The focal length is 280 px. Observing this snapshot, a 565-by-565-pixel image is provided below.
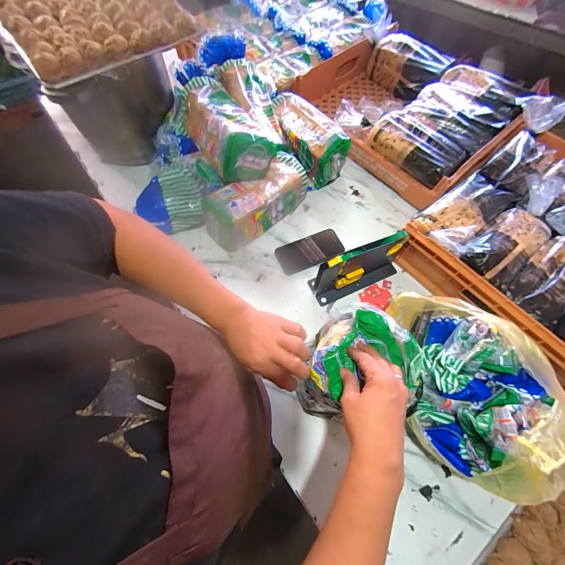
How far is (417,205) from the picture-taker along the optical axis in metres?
0.752

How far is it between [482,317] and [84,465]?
0.570m

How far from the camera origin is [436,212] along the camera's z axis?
61.1cm

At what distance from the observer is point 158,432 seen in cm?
20.9

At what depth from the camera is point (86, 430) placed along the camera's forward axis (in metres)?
0.184

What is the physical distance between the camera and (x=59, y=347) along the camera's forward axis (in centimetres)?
19.3

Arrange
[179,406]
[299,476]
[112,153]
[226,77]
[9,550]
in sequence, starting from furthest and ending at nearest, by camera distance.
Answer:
[112,153], [226,77], [299,476], [179,406], [9,550]

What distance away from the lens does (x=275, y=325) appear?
0.351 metres

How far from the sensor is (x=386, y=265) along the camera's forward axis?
0.675 m

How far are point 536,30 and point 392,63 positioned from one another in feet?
3.722

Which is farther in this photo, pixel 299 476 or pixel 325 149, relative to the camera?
pixel 325 149

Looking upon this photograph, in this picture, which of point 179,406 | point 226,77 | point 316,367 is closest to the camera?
point 179,406

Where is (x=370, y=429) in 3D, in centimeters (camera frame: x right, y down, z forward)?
(8.9, 14.8, 27.9)

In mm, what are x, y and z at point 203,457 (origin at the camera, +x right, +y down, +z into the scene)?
(-63, 138, 218)

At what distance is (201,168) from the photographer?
26.17 inches

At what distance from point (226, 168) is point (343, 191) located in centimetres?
34.8

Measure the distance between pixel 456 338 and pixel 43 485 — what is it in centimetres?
59.2

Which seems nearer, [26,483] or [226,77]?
[26,483]

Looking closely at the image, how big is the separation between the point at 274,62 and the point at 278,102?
0.183 m

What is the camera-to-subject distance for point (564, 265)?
58.6 cm

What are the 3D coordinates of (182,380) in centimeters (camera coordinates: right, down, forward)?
(-8.3, 8.2, 22.9)

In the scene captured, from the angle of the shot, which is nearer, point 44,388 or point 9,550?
point 9,550

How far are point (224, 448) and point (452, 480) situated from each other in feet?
1.675
